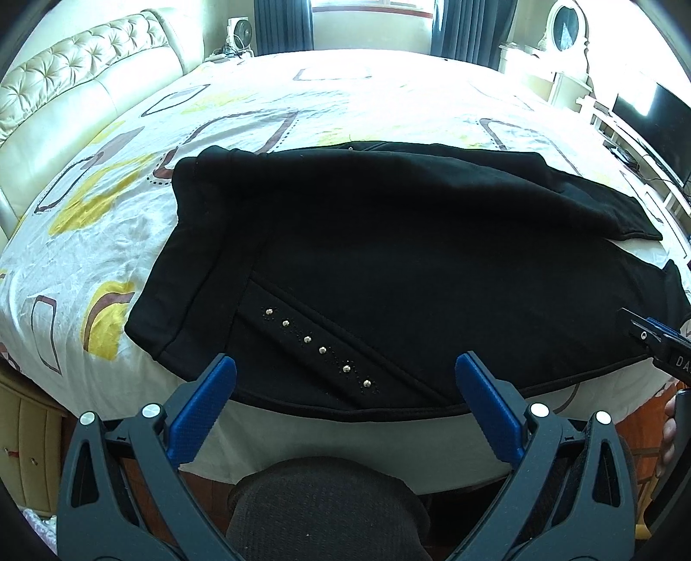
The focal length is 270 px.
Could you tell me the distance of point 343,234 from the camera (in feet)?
0.686

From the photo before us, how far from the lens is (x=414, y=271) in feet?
0.631

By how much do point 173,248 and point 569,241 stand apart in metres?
0.394

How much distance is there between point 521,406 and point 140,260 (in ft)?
0.969

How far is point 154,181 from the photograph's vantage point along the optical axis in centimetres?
28.7

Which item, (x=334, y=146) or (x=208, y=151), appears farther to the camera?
(x=334, y=146)

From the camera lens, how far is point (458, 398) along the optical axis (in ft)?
0.458

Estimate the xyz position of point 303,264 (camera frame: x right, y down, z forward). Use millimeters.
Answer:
(-30, -11, 194)

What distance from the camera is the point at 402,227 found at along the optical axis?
213mm

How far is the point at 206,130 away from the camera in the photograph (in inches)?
14.77

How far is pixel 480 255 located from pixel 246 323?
188 mm

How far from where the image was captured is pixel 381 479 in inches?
4.72

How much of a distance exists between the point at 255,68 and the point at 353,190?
3.227 feet

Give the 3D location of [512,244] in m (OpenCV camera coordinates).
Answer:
(0.153, -0.031, 0.207)

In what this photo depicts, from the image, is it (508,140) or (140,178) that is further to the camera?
(508,140)

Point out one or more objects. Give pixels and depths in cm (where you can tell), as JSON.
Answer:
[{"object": "shiny studs", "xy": [322, 350], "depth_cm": 15.6}, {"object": "black pants", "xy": [389, 259], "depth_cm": 19.8}, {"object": "bed", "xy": [108, 224]}]

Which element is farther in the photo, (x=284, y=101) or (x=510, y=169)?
(x=284, y=101)

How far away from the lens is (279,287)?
0.599 ft
